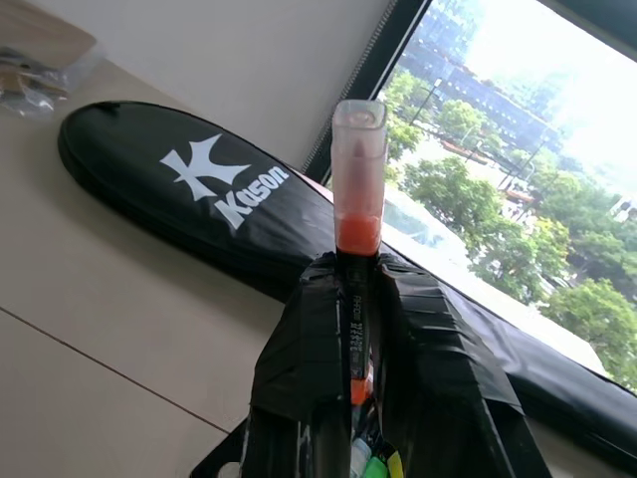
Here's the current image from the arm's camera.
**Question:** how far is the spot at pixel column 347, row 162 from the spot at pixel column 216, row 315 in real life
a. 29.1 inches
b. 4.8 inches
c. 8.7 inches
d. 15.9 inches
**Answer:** c

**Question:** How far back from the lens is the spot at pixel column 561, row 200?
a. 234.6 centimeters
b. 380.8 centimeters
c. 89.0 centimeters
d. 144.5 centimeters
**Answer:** c

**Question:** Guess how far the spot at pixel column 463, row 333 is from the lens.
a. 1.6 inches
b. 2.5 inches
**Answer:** b

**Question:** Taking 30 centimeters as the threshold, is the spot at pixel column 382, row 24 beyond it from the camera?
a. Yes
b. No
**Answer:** a

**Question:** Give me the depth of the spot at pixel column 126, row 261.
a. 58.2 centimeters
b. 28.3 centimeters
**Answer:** b

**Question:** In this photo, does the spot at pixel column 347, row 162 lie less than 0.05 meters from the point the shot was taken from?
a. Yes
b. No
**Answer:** b

